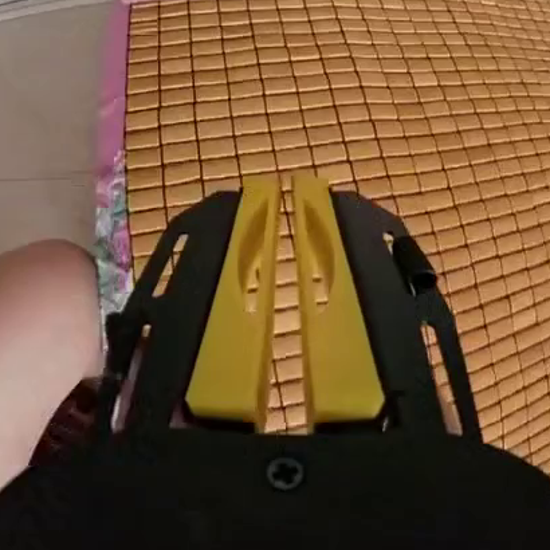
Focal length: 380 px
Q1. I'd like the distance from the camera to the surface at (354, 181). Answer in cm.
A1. approximately 44.9 cm

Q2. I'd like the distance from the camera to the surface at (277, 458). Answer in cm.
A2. approximately 5.5 cm

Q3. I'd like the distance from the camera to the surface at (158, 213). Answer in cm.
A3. approximately 42.6 cm

